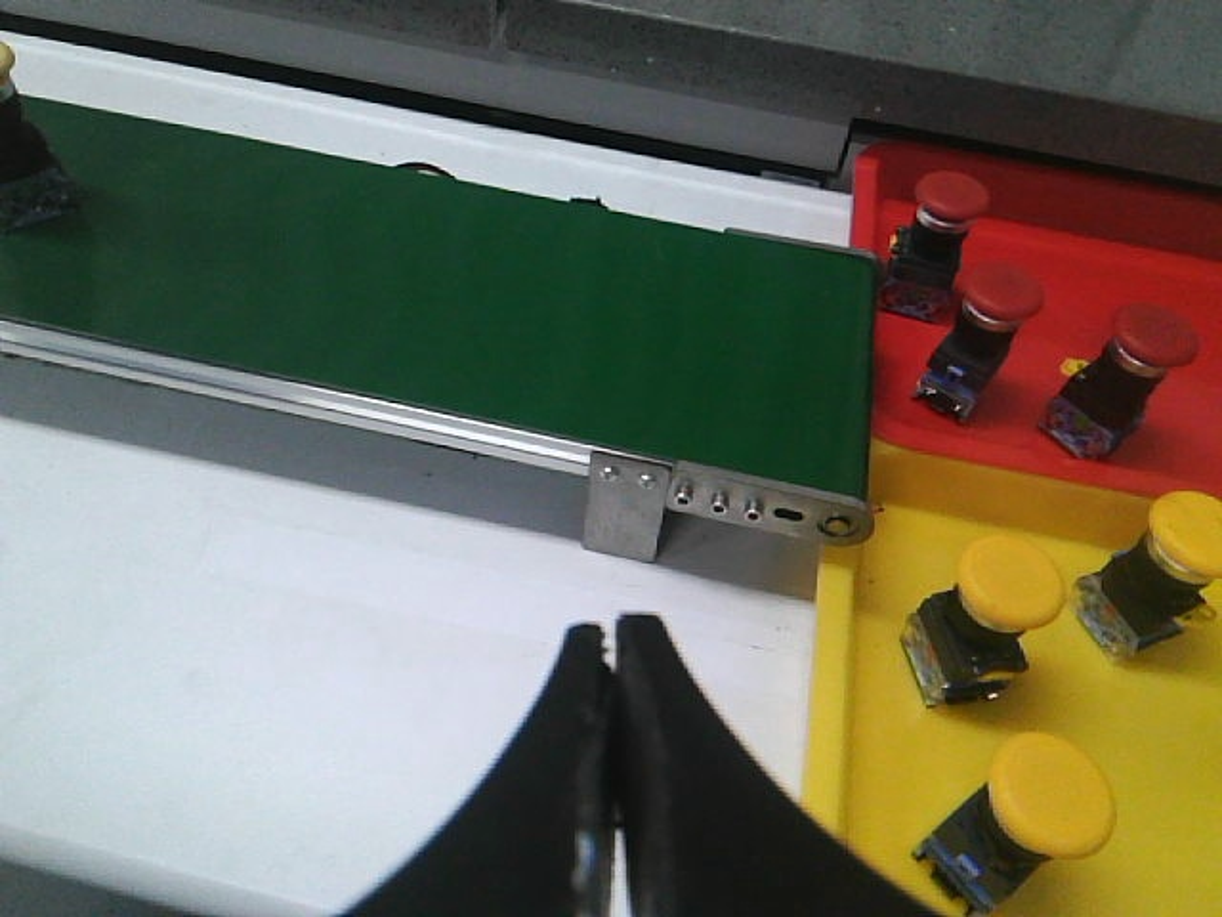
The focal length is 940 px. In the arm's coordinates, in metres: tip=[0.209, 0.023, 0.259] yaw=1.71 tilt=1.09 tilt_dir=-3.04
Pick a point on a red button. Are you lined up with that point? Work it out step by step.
Red button: at (1159, 339)
Spot straight below the gripper: below the image
Error right in the image: about 0.250 m
Error up in the image: about 0.256 m
Image right, in the arm's axes = (cos(yaw), sin(yaw)) = (cos(1.71), sin(1.71)) = (-0.139, 0.990)
Image up, in the arm's axes = (-sin(yaw), cos(yaw)) = (-0.990, -0.139)
Move = error right * image right + error up * image up = 0.250 * (-0.139, 0.990) + 0.256 * (-0.990, -0.139) = (-0.288, 0.212) m
Target = tip + move = (0.209, 0.023) + (-0.288, 0.212) = (-0.079, 0.235) m
Distance to move = sqrt((-0.288)^2 + 0.212^2) = 0.358 m
Lined up (within 0.02 m)? 0.358 >= 0.02, so no
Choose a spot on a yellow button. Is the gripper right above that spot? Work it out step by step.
Yellow button: at (1051, 793)
Spot straight below the gripper: below the image
Error right in the image: about 0.138 m
Error up in the image: about 0.055 m
Image right, in the arm's axes = (cos(yaw), sin(yaw)) = (cos(1.71), sin(1.71)) = (-0.139, 0.990)
Image up, in the arm's axes = (-sin(yaw), cos(yaw)) = (-0.990, -0.139)
Move = error right * image right + error up * image up = 0.138 * (-0.139, 0.990) + 0.055 * (-0.990, -0.139) = (-0.074, 0.129) m
Target = tip + move = (0.209, 0.023) + (-0.074, 0.129) = (0.135, 0.152) m
Distance to move = sqrt((-0.074)^2 + 0.129^2) = 0.149 m
Lined up (within 0.02 m)? 0.149 >= 0.02, so no
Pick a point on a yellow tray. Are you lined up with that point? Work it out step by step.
Yellow tray: at (892, 763)
Spot straight below the gripper: below the image
Error right in the image: about 0.117 m
Error up in the image: about 0.096 m
Image right, in the arm's axes = (cos(yaw), sin(yaw)) = (cos(1.71), sin(1.71)) = (-0.139, 0.990)
Image up, in the arm's axes = (-sin(yaw), cos(yaw)) = (-0.990, -0.139)
Move = error right * image right + error up * image up = 0.117 * (-0.139, 0.990) + 0.096 * (-0.990, -0.139) = (-0.111, 0.102) m
Target = tip + move = (0.209, 0.023) + (-0.111, 0.102) = (0.098, 0.125) m
Distance to move = sqrt((-0.111)^2 + 0.102^2) = 0.151 m
Lined up (within 0.02 m)? 0.151 >= 0.02, so no
